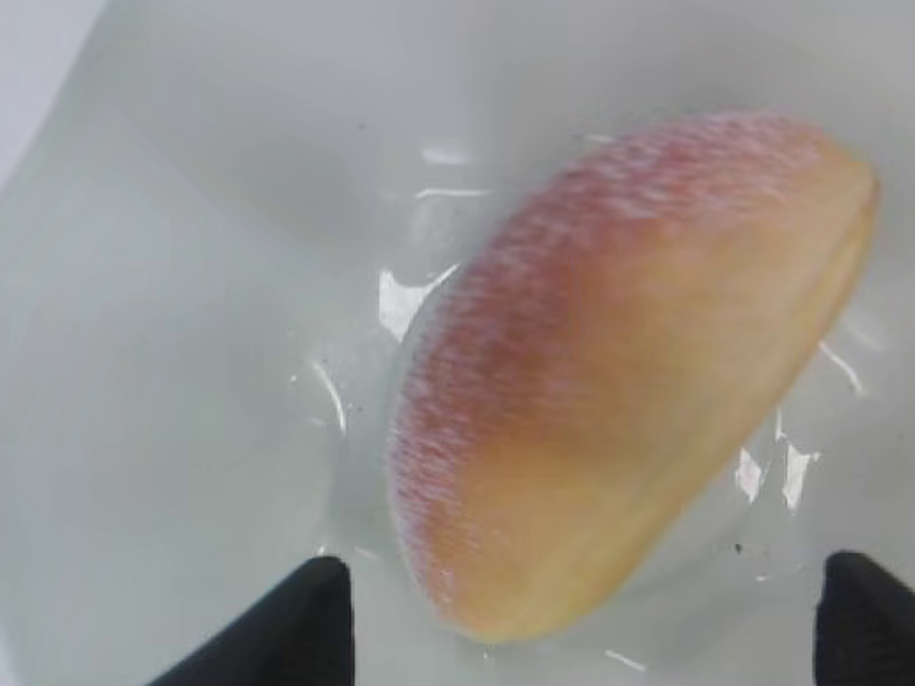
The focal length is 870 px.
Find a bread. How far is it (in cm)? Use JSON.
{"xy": [635, 318], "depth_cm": 13.7}
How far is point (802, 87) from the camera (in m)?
0.16
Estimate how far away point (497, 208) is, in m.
0.19
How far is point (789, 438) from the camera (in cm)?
19.9
